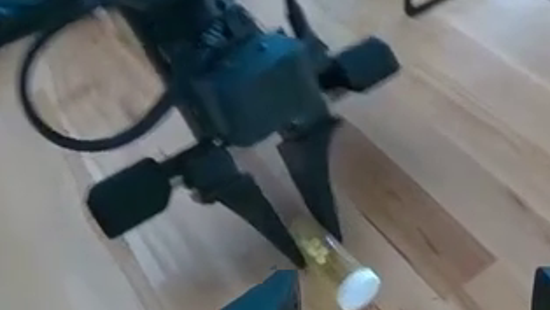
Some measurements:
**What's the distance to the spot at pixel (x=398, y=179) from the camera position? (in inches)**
Its depth is about 14.9 in.

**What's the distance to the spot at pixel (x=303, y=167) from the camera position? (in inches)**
Its depth is about 13.1 in.

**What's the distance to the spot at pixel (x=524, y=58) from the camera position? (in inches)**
Its depth is about 17.1 in.

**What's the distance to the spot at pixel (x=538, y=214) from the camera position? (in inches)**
Its depth is about 13.2 in.

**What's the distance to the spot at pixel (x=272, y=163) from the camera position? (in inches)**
Its depth is about 16.2 in.

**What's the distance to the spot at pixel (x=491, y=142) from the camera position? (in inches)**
Its depth is about 15.1 in.

